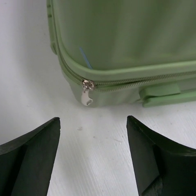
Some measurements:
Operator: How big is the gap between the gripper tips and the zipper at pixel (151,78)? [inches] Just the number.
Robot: 2.8
